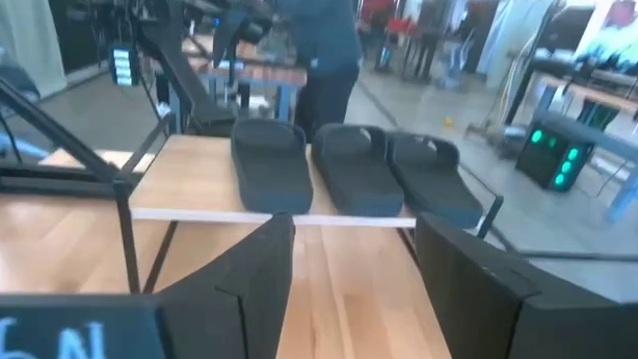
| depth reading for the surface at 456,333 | 8.0 cm. |
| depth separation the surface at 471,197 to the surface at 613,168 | 228.8 cm. |
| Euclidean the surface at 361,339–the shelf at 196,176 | 27.4 cm. |
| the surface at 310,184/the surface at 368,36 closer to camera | The surface at 310,184. |
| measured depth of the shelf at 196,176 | 39.9 cm. |
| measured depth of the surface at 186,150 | 45.4 cm. |
